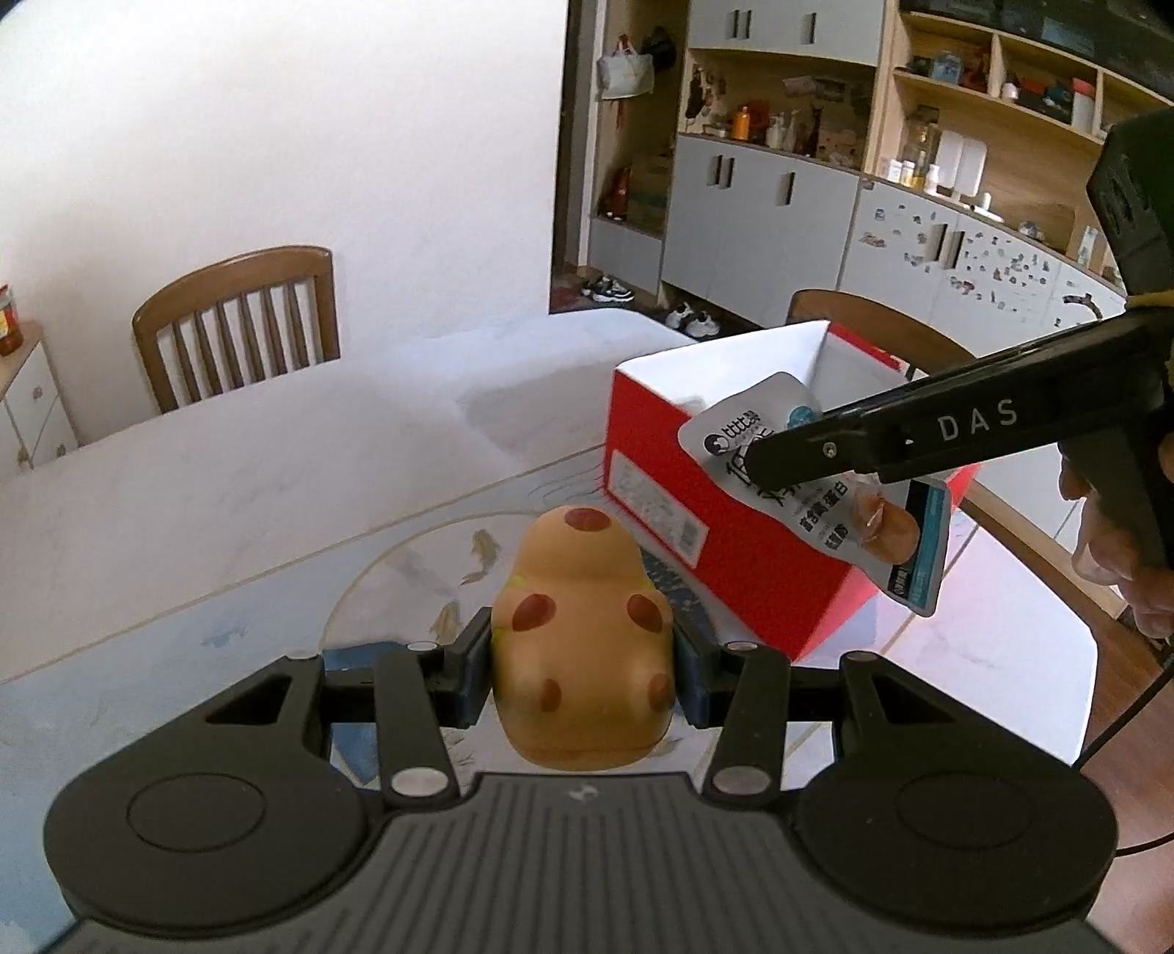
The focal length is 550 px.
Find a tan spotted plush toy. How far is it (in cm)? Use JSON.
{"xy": [580, 632], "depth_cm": 11.0}
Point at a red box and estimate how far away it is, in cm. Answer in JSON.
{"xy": [734, 566], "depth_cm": 33.3}
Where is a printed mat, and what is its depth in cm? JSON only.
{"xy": [257, 624], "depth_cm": 29.7}
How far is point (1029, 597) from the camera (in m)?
0.362
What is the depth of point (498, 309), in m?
1.386
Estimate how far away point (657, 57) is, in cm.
234.2
